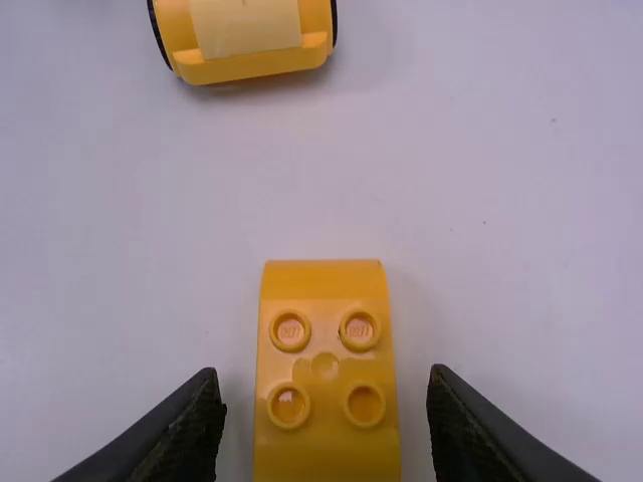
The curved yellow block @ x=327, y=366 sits 1.3 centimetres from the gripper's fingertips.
